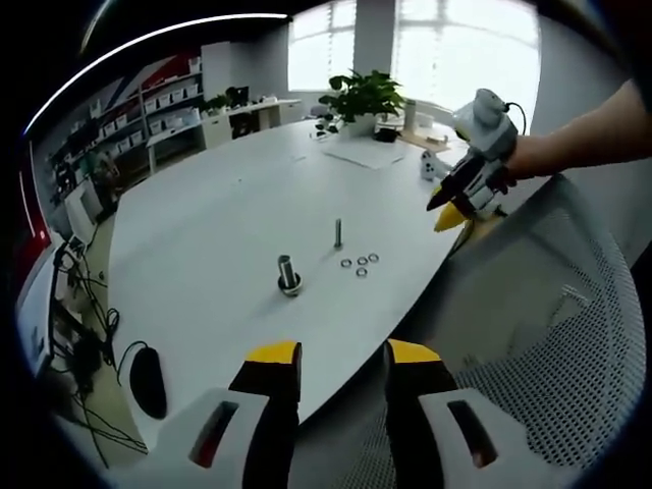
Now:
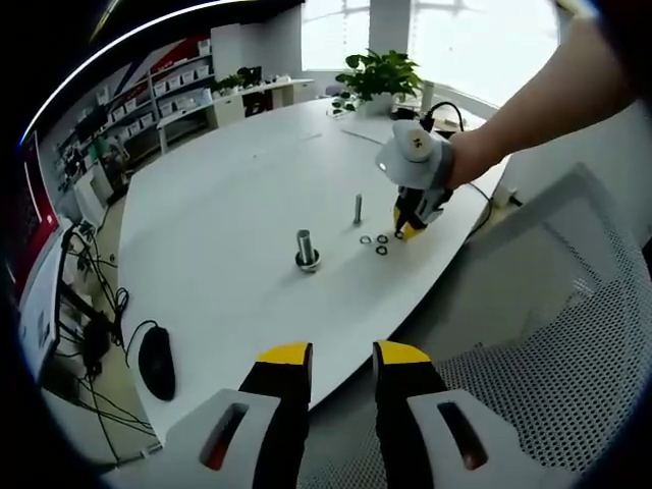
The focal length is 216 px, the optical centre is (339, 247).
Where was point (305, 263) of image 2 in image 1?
[287, 287]
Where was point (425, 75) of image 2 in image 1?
[407, 94]
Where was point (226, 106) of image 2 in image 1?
[214, 126]
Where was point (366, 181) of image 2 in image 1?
[346, 205]
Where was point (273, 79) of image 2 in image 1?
[260, 100]
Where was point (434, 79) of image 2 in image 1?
[417, 98]
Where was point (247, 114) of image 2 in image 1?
[234, 135]
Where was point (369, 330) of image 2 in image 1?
[353, 348]
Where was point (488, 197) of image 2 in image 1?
hidden
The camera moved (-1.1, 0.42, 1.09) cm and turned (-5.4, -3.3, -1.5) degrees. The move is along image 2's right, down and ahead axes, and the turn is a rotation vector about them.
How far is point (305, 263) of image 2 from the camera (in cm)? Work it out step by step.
Match in image 1: (287, 287)
Lens distortion: small
With the camera's turn undone = (287, 287) rotated by (5.4, 3.3, 1.5) degrees = (300, 265)
Parallax in x = 300 - 305 = -5 px, too small to triangulate
Estimated depth: about 30.3 cm
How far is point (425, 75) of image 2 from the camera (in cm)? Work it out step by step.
Match in image 1: (407, 94)
Lens distortion: too large to triangulate
Estimated depth: about 185.1 cm
